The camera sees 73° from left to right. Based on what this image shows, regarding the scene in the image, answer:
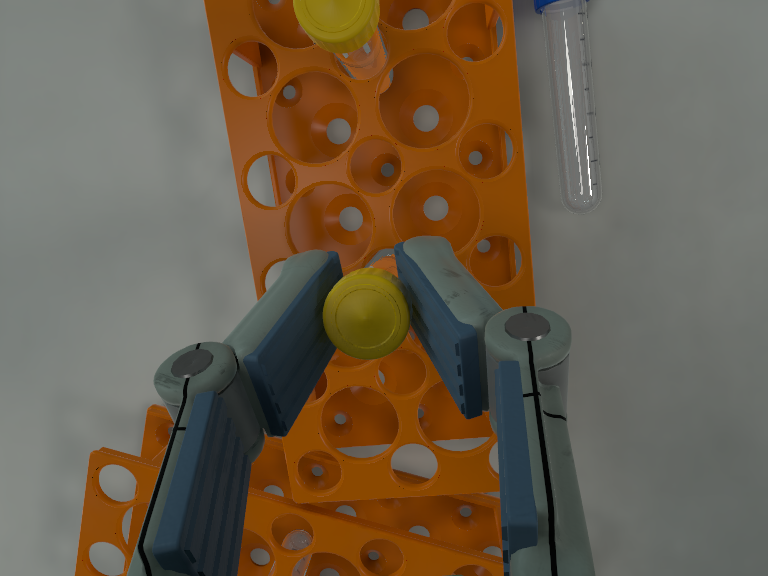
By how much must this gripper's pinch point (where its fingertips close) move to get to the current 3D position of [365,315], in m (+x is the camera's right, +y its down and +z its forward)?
(-0.001, 0.003, -0.013)

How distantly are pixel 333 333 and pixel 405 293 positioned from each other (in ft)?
0.06

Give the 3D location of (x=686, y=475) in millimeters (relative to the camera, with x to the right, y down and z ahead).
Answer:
(134, 83, 228)

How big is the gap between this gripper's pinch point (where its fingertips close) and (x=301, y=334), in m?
0.02

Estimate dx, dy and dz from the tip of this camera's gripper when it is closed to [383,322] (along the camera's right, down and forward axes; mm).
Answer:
(3, 4, -13)

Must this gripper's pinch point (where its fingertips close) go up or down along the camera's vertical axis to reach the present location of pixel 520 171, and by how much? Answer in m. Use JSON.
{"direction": "up", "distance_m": 0.041}

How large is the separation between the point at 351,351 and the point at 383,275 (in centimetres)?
1.9

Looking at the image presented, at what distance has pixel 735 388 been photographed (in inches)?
8.59

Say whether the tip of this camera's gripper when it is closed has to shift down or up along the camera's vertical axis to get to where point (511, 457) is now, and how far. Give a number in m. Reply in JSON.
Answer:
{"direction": "down", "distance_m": 0.019}

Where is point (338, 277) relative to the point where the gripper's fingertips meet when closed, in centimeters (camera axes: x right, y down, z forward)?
(-0.8, -0.6, 0.3)

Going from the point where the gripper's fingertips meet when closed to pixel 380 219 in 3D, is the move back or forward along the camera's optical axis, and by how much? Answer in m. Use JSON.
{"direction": "forward", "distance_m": 0.046}

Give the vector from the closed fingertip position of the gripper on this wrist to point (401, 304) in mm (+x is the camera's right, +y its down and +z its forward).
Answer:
(7, 0, -14)

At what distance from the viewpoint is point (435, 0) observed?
0.20 m

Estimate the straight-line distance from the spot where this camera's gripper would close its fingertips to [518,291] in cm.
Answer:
6.7

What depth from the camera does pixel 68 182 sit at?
229 millimetres

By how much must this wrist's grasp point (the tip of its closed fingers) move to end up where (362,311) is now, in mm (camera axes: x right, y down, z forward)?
(-2, 2, -13)

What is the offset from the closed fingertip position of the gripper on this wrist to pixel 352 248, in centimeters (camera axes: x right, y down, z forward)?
(-1.0, -2.0, 9.1)

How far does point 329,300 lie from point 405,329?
0.02 metres

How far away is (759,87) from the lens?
0.20m

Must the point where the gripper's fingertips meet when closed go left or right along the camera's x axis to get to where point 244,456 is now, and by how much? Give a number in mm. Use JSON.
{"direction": "left", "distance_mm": 24}
